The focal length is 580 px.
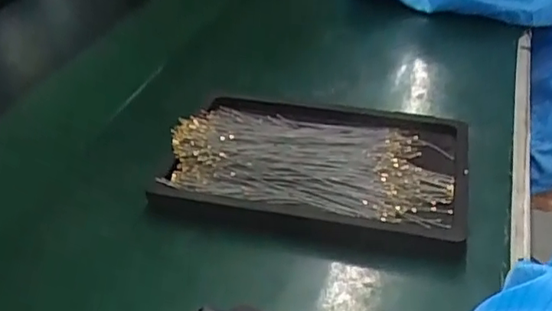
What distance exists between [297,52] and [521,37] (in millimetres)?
309

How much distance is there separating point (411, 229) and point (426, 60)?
313 millimetres

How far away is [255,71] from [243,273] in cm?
57.6

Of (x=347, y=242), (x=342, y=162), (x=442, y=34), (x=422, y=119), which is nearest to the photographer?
(x=347, y=242)

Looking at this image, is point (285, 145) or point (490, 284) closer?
point (490, 284)

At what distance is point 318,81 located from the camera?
3.136 feet

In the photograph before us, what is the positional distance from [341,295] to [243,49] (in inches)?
24.87

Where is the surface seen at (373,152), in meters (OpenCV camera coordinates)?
(0.080, -0.002, 0.478)

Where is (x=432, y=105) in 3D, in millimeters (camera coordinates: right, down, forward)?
(158, -51, 581)

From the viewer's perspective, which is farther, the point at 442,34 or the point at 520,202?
the point at 442,34

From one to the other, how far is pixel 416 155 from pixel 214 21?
0.592 m

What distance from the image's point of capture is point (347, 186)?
45.3 centimetres

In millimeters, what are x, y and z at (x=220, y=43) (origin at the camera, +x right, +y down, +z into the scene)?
(-100, -204, 1075)

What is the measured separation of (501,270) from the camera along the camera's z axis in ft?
1.345

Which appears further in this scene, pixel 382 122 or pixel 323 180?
pixel 382 122

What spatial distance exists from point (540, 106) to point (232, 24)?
49.2 centimetres

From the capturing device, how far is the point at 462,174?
0.462m

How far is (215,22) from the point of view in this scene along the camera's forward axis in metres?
1.011

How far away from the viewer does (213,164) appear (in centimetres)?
48.4

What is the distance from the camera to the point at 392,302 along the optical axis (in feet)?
1.269

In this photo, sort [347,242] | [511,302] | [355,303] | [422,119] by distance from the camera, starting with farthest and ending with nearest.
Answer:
[422,119], [347,242], [355,303], [511,302]

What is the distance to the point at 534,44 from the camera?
68.0 centimetres

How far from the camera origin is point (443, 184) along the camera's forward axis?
46.0 centimetres
